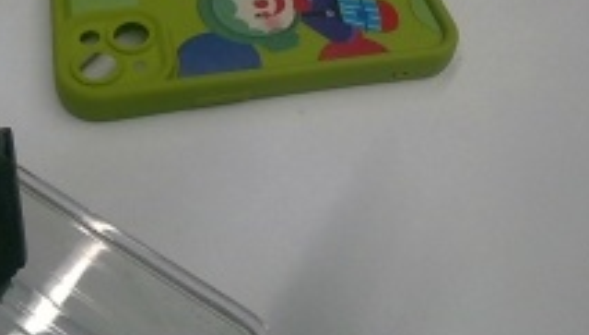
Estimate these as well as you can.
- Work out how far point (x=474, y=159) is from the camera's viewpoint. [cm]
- That's 21.5 cm.
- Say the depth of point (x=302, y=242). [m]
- Estimated at 0.188 m.
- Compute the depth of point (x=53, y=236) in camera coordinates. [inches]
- Somewhere near 6.9 in.
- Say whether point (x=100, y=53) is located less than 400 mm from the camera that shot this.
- yes
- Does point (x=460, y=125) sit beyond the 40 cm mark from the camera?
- no
